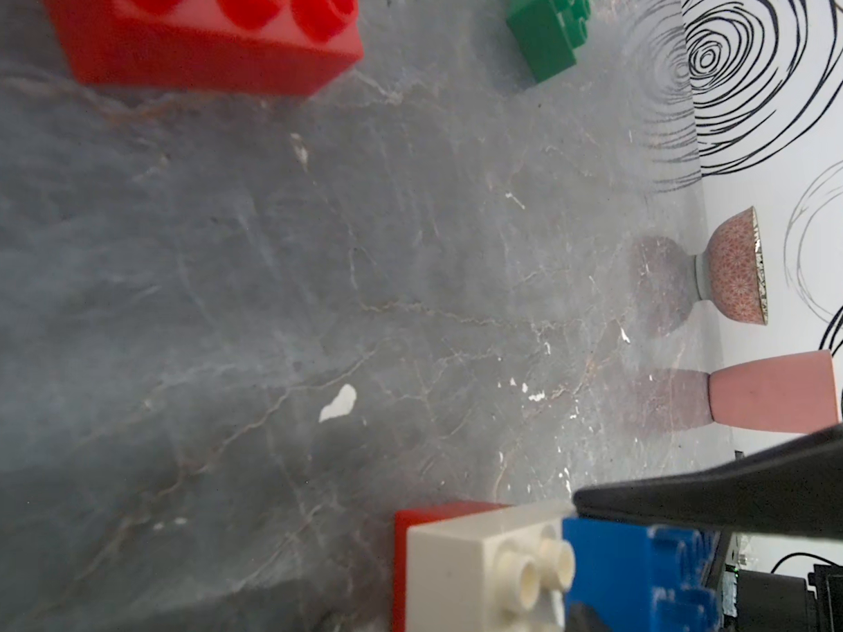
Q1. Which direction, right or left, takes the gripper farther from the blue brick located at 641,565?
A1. Left

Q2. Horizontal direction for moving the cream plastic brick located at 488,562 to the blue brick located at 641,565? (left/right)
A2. Right

